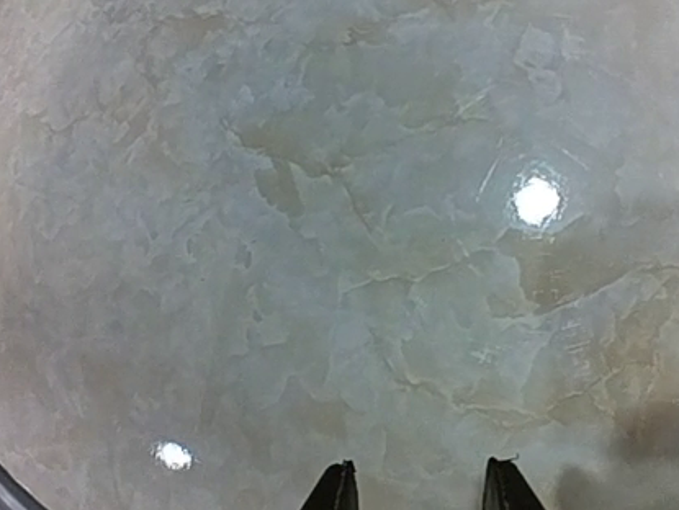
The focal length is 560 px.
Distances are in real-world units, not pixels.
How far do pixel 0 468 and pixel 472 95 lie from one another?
33.9cm

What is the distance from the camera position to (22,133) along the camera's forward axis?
319mm

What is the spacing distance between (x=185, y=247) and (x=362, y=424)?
108 mm

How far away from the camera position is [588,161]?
0.171 metres

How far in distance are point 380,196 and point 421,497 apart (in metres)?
0.109

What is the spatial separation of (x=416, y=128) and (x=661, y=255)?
0.098m

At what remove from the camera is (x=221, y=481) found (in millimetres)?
218

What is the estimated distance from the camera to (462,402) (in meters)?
0.180

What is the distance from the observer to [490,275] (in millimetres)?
182

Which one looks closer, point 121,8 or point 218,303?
point 218,303

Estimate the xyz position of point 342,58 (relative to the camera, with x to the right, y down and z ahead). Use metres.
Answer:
(0.000, -0.080, 0.218)

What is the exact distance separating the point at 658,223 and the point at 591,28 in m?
0.075

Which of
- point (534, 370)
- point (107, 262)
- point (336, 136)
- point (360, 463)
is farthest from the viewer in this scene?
point (107, 262)

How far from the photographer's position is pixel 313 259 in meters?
0.211

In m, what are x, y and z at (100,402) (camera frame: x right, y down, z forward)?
(-0.118, 0.074, 0.254)

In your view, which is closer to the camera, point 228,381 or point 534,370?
point 534,370

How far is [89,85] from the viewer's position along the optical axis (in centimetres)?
29.2

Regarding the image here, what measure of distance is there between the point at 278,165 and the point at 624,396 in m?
0.155

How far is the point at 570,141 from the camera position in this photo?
174 mm

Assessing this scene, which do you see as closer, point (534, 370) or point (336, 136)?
point (534, 370)

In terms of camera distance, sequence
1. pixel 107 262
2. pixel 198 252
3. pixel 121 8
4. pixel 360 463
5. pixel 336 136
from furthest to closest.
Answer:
pixel 121 8 > pixel 107 262 > pixel 198 252 > pixel 336 136 > pixel 360 463

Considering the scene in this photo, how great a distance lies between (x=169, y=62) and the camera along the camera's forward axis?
0.264 m

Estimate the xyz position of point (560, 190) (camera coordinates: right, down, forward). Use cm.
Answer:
(7.3, -2.1, 17.4)
